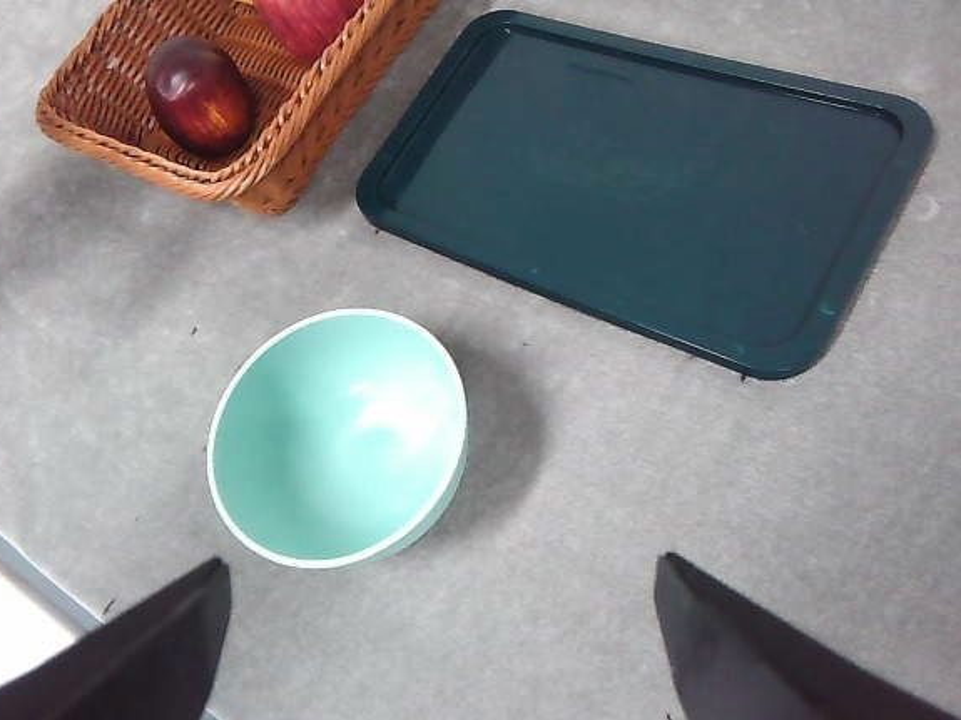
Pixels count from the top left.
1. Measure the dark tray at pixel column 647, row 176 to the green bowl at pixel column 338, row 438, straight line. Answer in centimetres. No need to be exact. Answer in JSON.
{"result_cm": 21}
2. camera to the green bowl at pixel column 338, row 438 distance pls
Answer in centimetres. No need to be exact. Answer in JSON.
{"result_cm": 38}
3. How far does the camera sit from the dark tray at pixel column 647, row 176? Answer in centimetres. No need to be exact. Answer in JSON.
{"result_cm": 40}
